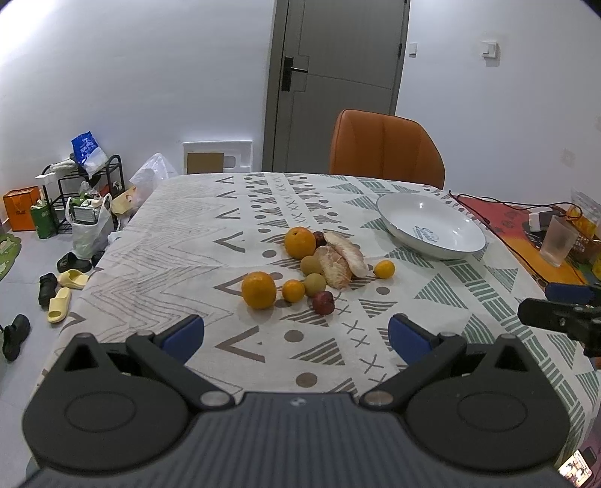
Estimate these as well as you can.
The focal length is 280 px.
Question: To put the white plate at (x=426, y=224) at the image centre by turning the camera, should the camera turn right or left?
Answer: right

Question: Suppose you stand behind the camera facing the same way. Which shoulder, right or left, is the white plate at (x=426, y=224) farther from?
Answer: left

